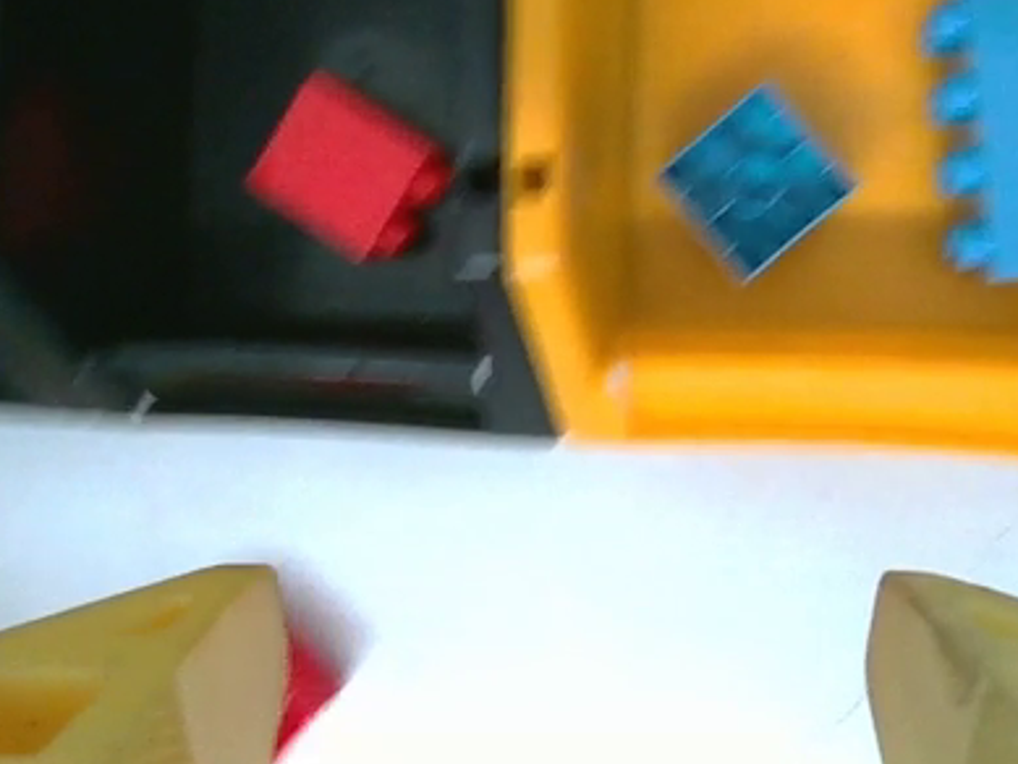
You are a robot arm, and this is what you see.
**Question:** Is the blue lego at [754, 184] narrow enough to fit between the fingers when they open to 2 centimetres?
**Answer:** nope

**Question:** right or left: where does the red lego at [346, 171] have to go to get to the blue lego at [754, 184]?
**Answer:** right

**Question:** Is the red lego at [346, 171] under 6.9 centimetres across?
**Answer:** yep

